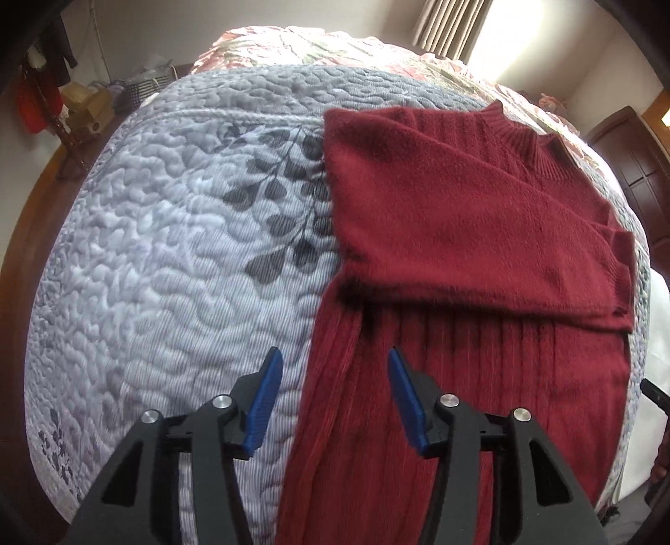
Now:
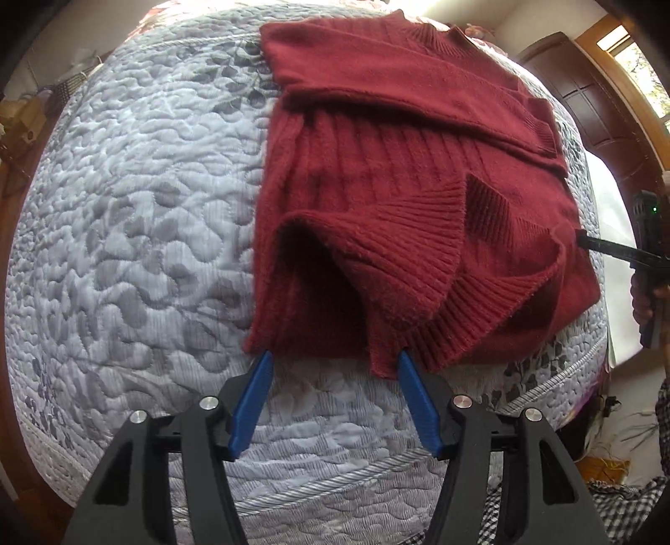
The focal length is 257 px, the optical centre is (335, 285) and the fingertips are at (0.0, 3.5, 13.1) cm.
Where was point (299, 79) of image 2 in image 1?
[365, 250]
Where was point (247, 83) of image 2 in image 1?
[297, 220]
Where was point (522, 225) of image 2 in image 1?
[567, 426]
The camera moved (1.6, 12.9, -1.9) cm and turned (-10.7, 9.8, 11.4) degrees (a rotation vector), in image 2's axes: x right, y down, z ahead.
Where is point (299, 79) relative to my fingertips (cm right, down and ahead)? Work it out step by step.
Match in image 1: (365, 250)
Lens distortion: too large to triangulate
Depth: about 17.0 cm
Right of the camera: about -3.2 cm
Down from the camera: about -18.1 cm
Offset = (right, down, depth) - fingertips = (-3.2, -18.1, 17.0) - (0.0, 3.5, 13.1) = (-3.2, -21.6, 3.9) cm
Would the fingertips close on that exact spot? no
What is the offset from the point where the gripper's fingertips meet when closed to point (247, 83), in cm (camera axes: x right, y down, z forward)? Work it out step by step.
Match in image 1: (297, 220)
Lens distortion: too large to triangulate
Depth: about 18.7 cm
Right of the camera: about -8.8 cm
Down from the camera: about -20.2 cm
Offset = (right, down, depth) - fingertips = (-8.8, -20.2, 18.7) - (0.0, 3.5, 13.1) = (-8.8, -23.7, 5.6) cm
Would the fingertips close on that exact spot? no
